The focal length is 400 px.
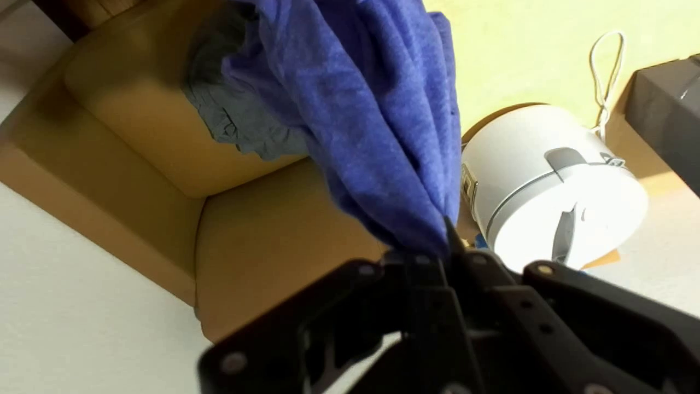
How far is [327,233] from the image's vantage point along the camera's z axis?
3.483ft

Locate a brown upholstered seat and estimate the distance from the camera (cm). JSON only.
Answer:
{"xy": [137, 115], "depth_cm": 104.6}

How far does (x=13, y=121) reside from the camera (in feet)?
2.831

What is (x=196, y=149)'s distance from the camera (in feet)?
3.759

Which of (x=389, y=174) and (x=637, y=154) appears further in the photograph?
(x=637, y=154)

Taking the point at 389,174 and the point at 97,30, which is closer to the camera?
the point at 389,174

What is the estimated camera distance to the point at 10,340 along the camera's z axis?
2.538ft

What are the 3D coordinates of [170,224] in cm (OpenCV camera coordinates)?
(-52.6, 7.6, 115.6)

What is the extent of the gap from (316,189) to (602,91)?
0.722 metres

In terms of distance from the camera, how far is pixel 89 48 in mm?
1016

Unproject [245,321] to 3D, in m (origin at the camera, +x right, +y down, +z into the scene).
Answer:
(-0.279, 0.322, 1.045)

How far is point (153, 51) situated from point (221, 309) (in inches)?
26.41

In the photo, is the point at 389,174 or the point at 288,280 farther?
the point at 288,280

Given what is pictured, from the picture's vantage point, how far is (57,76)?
1.004 m

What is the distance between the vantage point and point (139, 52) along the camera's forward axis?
0.952 m

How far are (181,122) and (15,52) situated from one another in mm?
465

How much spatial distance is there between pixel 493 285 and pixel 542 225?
619 millimetres

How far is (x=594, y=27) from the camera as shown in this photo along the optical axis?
70.5 centimetres
